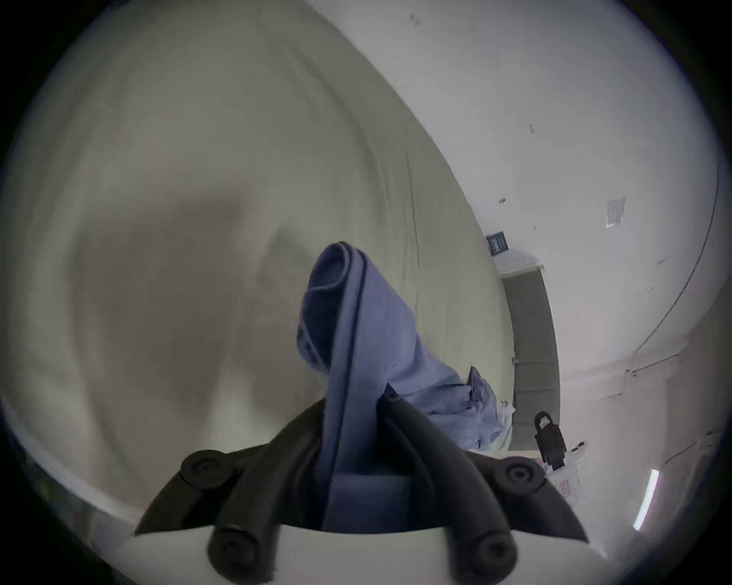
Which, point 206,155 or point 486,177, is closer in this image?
point 206,155

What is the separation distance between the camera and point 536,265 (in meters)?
1.195

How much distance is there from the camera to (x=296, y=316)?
0.152 meters

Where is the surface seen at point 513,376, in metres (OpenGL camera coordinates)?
(0.770, -0.435, -0.914)

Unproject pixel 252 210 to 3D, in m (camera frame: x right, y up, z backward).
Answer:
(-0.083, 0.060, -0.136)

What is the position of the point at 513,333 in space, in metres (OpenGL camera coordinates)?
(0.861, -0.237, -1.066)

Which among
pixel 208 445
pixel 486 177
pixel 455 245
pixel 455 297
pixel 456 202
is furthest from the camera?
pixel 486 177

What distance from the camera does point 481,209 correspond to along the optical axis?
1.026m

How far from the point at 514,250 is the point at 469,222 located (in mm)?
681

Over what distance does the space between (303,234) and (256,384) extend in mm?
118

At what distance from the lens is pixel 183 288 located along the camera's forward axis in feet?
0.317

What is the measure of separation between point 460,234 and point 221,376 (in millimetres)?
634

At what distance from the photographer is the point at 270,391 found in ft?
0.413

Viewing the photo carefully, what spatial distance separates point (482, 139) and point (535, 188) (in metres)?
0.399

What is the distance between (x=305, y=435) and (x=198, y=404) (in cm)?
8.4

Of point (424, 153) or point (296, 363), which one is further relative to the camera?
point (424, 153)

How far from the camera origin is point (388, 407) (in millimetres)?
81

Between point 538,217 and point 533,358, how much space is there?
0.798 meters

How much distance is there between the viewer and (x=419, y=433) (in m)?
0.063

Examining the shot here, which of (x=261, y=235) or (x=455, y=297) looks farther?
(x=455, y=297)

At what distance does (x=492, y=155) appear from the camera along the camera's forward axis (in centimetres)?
75.7

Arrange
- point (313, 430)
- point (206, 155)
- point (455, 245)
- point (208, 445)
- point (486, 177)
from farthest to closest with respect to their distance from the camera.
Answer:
point (486, 177) → point (455, 245) → point (206, 155) → point (208, 445) → point (313, 430)

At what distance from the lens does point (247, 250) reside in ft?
0.429
